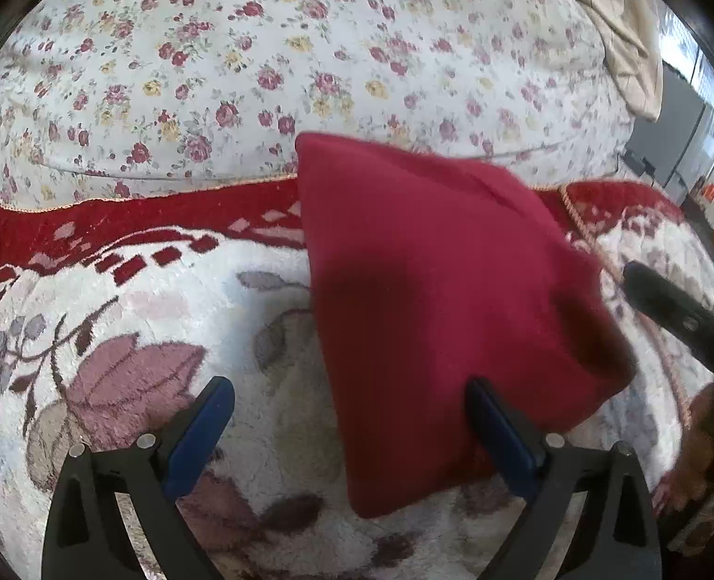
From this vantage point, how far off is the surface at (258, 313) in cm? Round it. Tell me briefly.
It's about 16 cm away.
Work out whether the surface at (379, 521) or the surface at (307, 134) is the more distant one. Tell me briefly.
The surface at (307, 134) is the farther one.
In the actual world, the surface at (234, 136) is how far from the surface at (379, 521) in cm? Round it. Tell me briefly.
Just about 34 cm.
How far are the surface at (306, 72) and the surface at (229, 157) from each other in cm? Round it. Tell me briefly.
That's roughly 13 cm.
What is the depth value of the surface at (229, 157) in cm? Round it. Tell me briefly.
I'd say 27 cm.
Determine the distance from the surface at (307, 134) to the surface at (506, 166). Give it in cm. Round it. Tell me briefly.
About 30 cm apart.
